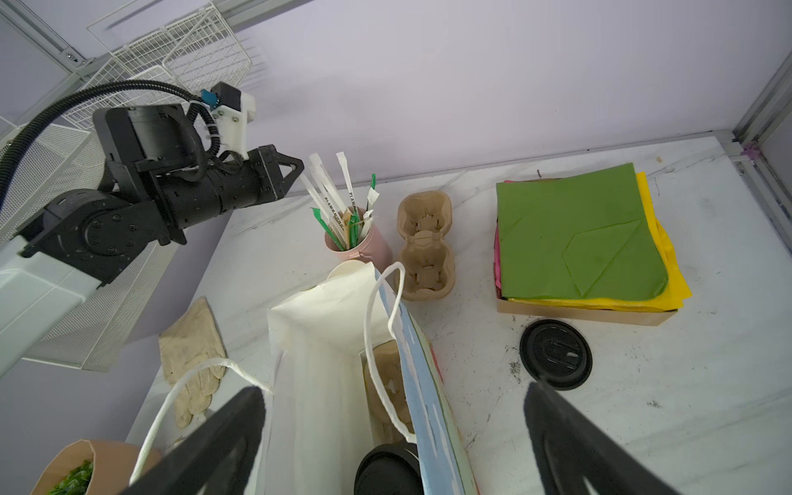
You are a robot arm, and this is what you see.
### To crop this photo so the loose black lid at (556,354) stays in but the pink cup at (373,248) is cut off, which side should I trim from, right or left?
Left

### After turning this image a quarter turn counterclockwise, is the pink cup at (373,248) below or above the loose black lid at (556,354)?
Below

